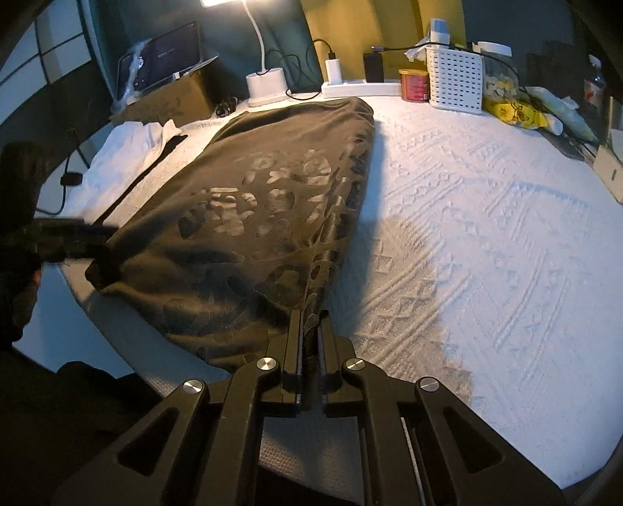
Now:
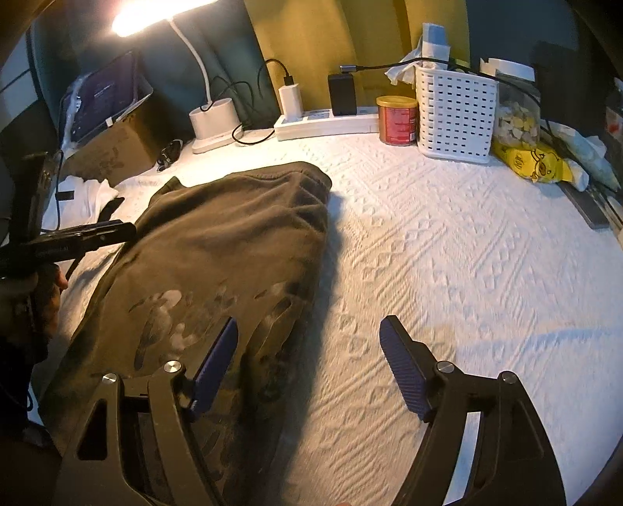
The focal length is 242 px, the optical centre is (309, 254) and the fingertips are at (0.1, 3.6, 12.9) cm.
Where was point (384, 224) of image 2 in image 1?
[409, 132]
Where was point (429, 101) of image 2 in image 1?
[435, 69]
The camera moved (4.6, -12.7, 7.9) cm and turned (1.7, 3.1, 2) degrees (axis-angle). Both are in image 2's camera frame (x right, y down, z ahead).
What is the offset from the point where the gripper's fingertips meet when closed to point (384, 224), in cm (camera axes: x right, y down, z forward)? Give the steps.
Match in image 1: (409, 132)
Lens distortion: too large to triangulate
Depth ~ 19.1 cm
Right of the camera ~ 6.2 cm
Down from the camera ~ -2.4 cm
From the fingertips = (right, down, depth) - fingertips = (6.2, -2.4, 19.1) - (0.1, 3.6, 12.9) = (6.1, -6.0, 6.2) cm
If I closed now, would that point be between the fingertips? no
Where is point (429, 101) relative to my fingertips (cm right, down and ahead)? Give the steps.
Match in image 1: (435, 69)
Lens distortion: too large to triangulate
Depth ~ 20.2 cm
Right of the camera ~ 13.2 cm
Down from the camera ~ -16.8 cm
From the fingertips = (right, down, depth) - fingertips = (13.2, -16.8, 20.2) - (0.1, 3.6, 12.9) = (13.1, -20.4, 7.3) cm
If I closed now, would that point be between the fingertips? no
